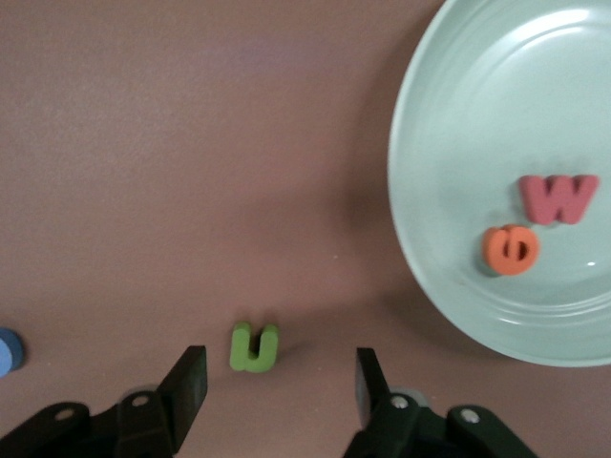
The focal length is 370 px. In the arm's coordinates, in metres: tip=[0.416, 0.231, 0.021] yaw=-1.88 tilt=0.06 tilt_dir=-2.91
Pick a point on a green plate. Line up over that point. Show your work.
Green plate: pixel (503, 100)
Going straight down, the gripper lands at: (284, 334)
Offset right in the image ~ 0.105 m
Offset up in the image ~ 0.115 m
Image right, in the arm's axes = (cos(yaw), sin(yaw)) = (cos(-1.88), sin(-1.88)) = (-0.304, -0.953)
Image up, in the arm's axes = (-sin(yaw), cos(yaw)) = (0.953, -0.304)
Move = offset right * image right + offset up * image up = 0.105 * (-0.304, -0.953) + 0.115 * (0.953, -0.304) = (0.078, -0.135) m
Target = tip + move = (0.416, 0.231) + (0.078, -0.135) = (0.494, 0.096) m
Length of the move = sqrt(0.078**2 + (-0.135)**2) = 0.156 m
Lined up to begin with (within 0.02 m)? 0.156 >= 0.02, so no
